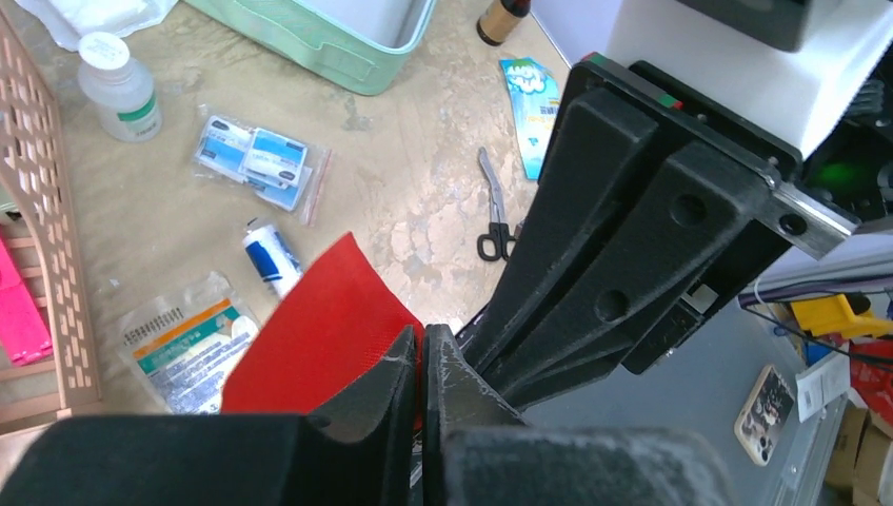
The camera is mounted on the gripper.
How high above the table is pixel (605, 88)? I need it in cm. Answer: ~36.3 cm.
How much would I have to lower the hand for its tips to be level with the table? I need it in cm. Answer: ~29.9 cm.
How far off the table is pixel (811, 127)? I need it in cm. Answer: ~39.1 cm.
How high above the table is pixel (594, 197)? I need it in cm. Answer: ~35.3 cm.
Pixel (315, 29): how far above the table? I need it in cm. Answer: ~7.0 cm.
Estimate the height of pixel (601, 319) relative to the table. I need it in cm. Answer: ~34.2 cm.
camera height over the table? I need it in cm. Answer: ~43.6 cm.
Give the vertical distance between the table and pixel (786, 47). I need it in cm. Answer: ~39.6 cm.
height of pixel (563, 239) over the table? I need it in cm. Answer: ~34.0 cm.
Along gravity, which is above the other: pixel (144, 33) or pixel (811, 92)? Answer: Pixel (811, 92).
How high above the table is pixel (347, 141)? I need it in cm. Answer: ~0.0 cm.
